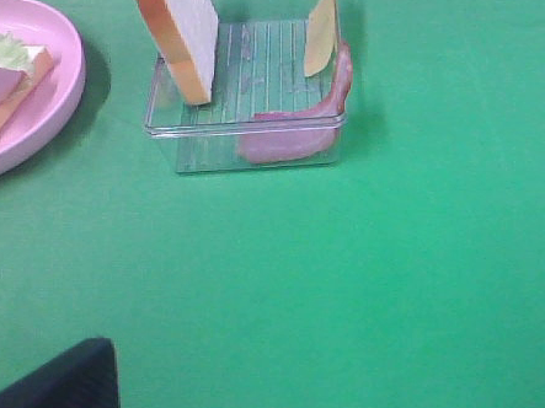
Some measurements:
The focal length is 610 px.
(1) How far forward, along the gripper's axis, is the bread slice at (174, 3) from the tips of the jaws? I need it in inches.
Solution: 13.7
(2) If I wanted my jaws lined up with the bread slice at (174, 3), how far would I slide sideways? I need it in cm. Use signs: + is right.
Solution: -11.1
